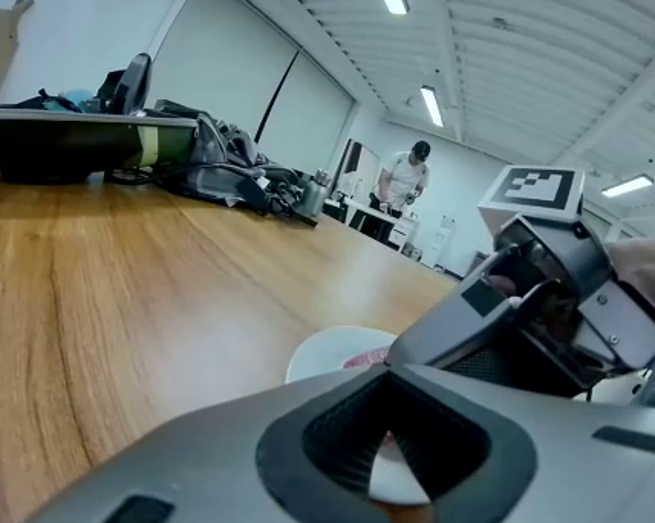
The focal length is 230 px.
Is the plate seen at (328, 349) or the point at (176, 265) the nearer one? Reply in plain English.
Of the plate seen at (328, 349) and the point at (176, 265), nearest the camera position is the plate seen at (328, 349).
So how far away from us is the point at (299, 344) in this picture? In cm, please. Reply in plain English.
The distance from the camera to the point at (299, 344) is 19.3 cm.
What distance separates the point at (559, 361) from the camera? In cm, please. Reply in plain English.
From the viewpoint of this photo, the point at (559, 361) is 8.3 cm away.
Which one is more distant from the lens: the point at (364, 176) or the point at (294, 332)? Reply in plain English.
Of the point at (364, 176) and the point at (294, 332), the more remote from the camera is the point at (364, 176).
